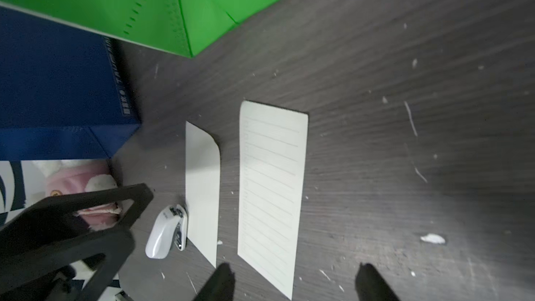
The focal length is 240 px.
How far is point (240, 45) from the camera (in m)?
0.199
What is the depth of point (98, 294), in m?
0.155
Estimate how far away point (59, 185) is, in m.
0.458
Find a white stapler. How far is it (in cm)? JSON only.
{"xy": [171, 220], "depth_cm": 28.0}
